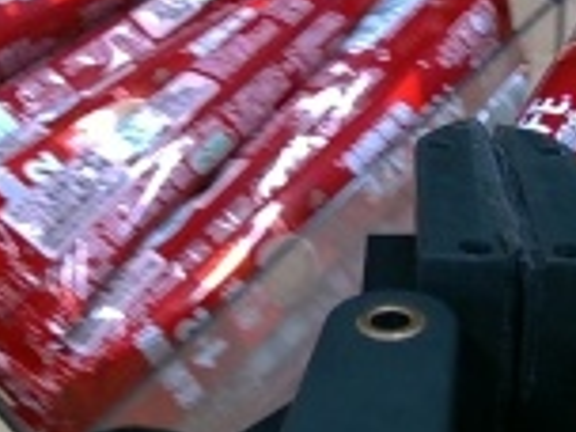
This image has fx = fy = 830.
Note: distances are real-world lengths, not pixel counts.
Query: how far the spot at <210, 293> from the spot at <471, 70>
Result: That's roughly 3.5 in.
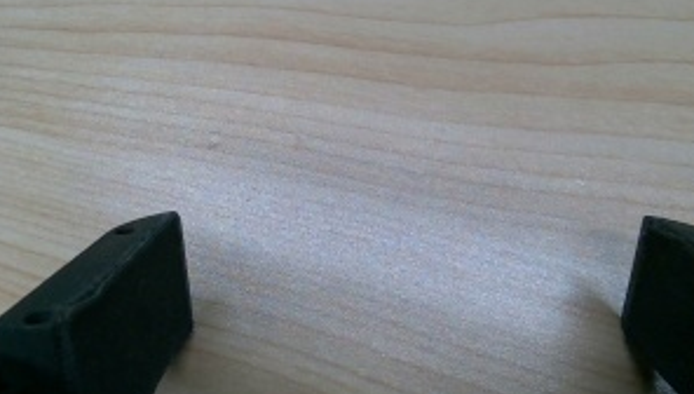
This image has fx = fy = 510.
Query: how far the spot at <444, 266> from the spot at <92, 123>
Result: That's roughly 3.5 in.
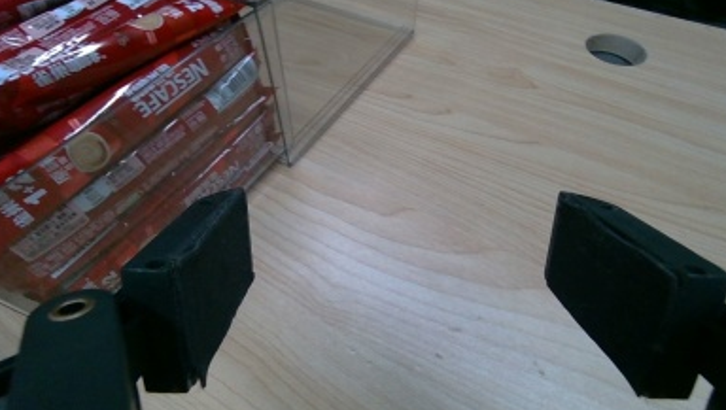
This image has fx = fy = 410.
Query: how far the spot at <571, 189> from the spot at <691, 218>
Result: That's roughly 2.7 in.
